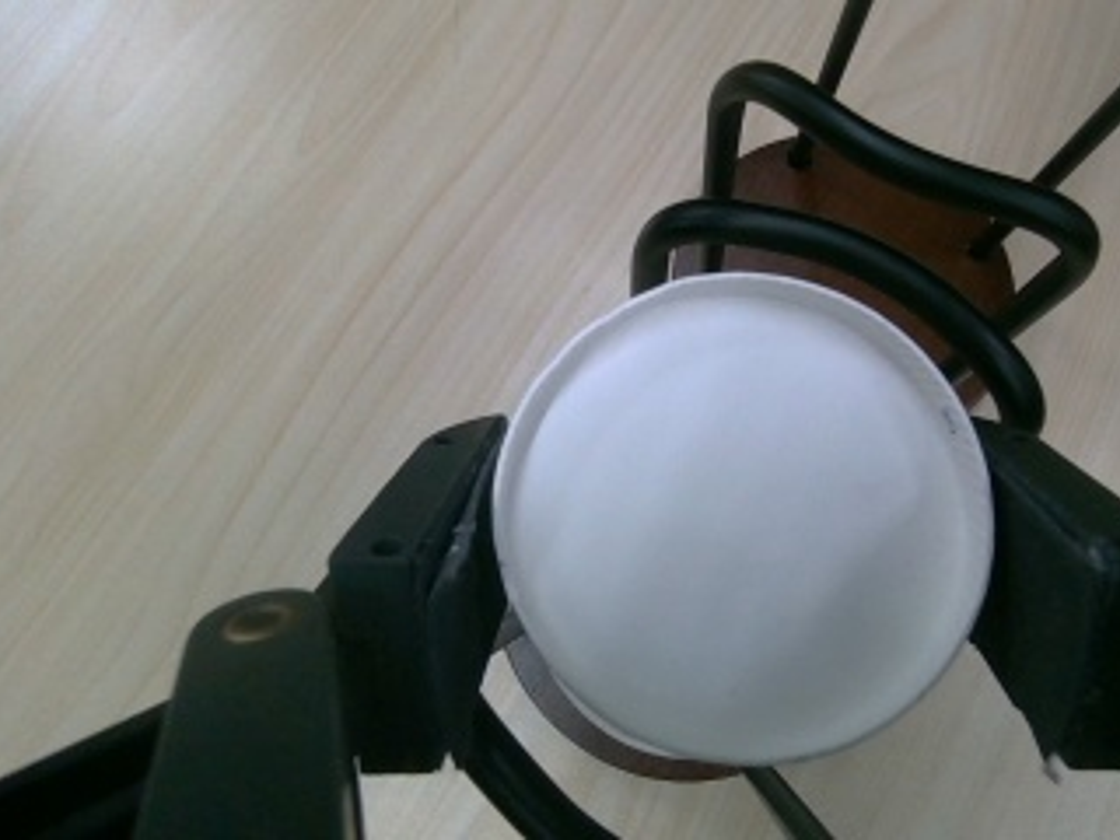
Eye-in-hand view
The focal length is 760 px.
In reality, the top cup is 0.052 m wide.
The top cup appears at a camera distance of 0.079 m.
